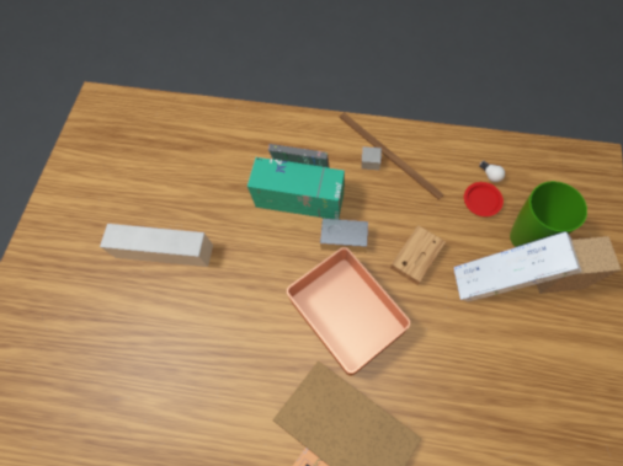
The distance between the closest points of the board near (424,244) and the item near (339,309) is 37 mm.
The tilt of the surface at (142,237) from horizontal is 0 degrees.
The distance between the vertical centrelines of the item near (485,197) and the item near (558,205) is 77 mm.
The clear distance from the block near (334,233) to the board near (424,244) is 38 mm.
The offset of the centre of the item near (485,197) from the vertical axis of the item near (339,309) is 249 mm.
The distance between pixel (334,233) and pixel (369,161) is 119 mm.
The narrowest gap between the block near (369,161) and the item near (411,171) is 6 mm.
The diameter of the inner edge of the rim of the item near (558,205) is 63 mm.
